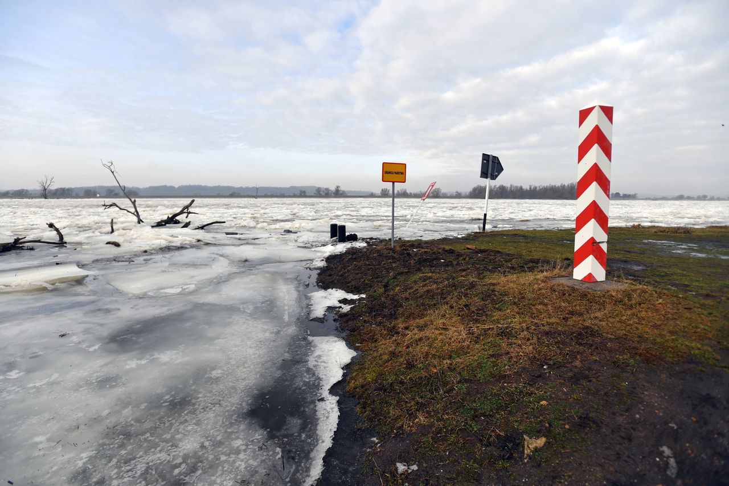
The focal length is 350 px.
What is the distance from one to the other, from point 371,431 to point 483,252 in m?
7.14

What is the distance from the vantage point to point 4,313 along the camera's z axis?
238 inches

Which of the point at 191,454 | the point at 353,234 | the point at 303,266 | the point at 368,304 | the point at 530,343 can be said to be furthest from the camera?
the point at 353,234

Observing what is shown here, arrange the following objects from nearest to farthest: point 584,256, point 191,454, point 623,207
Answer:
point 191,454, point 584,256, point 623,207

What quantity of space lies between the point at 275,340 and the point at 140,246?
11.4 metres

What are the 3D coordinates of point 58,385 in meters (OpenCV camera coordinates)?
(-3.29, 1.53, 3.77)

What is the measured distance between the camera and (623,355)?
9.43 ft

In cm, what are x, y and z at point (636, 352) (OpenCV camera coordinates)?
(222, 89, 286)

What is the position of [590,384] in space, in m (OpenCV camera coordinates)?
(1.71, 1.07, 2.65)

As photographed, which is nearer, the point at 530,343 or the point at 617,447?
the point at 617,447

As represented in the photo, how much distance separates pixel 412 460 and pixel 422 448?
0.11 meters

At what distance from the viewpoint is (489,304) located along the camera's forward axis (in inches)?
190

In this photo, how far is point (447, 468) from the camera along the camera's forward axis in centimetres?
230

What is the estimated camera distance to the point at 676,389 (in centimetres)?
230

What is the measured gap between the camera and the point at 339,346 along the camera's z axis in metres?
4.73

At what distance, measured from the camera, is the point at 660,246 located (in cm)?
898

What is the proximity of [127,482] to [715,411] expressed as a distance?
376 centimetres

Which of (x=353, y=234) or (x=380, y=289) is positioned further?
(x=353, y=234)

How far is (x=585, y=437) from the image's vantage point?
222 centimetres

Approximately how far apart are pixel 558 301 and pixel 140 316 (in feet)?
21.0

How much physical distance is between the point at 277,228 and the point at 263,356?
16.8m

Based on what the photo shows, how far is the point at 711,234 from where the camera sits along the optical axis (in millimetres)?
2939

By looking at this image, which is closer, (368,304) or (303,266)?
(368,304)
